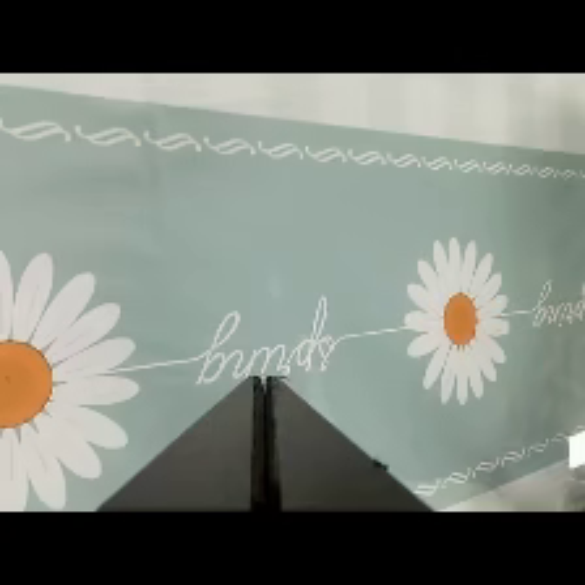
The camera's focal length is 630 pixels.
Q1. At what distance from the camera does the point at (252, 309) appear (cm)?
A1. That's 35.1 cm.

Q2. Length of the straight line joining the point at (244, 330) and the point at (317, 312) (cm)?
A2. roughly 5.4 cm

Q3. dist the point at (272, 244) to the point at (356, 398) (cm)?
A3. Straight line: 11.3 cm.

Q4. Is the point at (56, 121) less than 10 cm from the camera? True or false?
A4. False

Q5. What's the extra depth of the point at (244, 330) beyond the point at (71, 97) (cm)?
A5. Looks like 5.2 cm.

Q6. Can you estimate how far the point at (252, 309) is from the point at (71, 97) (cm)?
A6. 14.2 cm

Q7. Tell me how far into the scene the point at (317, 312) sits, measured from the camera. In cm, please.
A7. It's about 37.9 cm away.

